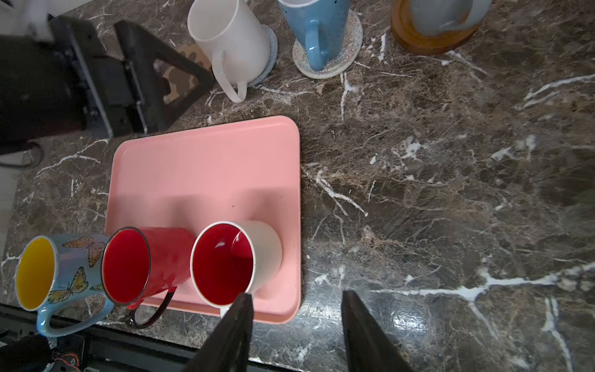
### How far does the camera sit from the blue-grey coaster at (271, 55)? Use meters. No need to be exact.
0.34 meters

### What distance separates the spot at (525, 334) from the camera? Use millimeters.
206 millimeters

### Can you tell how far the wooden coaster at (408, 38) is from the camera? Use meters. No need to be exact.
0.27 meters

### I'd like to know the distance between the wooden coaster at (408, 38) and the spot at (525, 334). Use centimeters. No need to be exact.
33 centimeters

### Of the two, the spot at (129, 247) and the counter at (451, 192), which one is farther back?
The spot at (129, 247)

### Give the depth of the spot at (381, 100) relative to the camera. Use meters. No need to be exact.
0.28 meters

